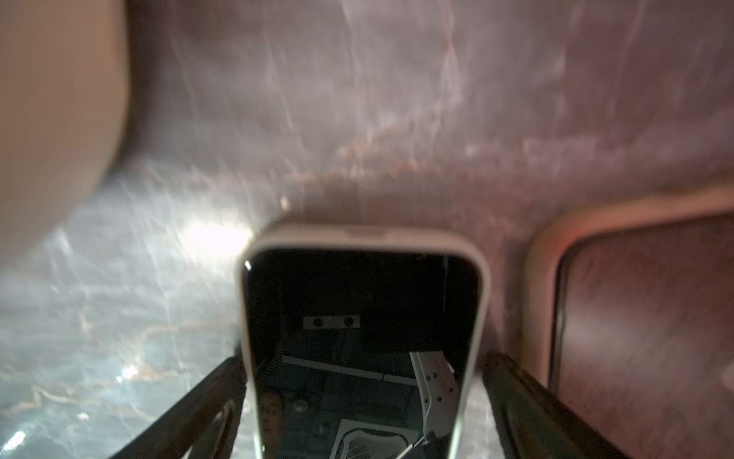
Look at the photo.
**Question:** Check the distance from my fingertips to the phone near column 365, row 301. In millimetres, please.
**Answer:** About 32 millimeters.

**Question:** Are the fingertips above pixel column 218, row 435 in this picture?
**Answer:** Yes.

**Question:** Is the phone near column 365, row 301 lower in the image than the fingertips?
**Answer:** No.

